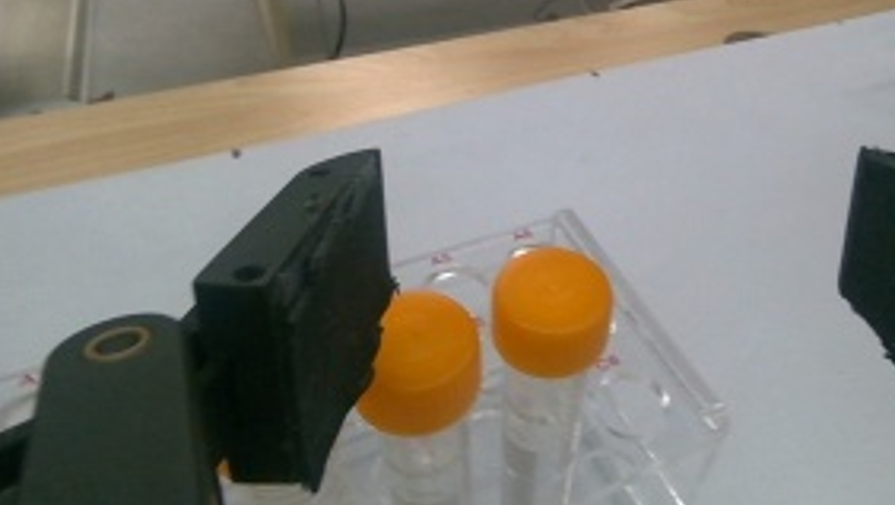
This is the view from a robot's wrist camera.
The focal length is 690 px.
If this photo were turned upside down, which would then appear lower in it: the orange-capped tube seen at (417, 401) or the orange cap seen at (553, 287)? Return JSON.

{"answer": "the orange cap"}

A scanner reads this picture one horizontal line at a time, beginning with the bottom line. Which of the orange cap seen at (553, 287) or the orange-capped tube does it reach first? Return JSON.

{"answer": "the orange-capped tube"}

If the orange cap seen at (553, 287) were mistakenly moved to exactly where the orange-capped tube is, would it shift to the left or right? Return JSON.

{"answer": "left"}

Listing them right to left as the camera sees them, which should I name first, the orange cap seen at (553, 287) or the orange-capped tube? Return JSON.

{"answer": "the orange cap"}

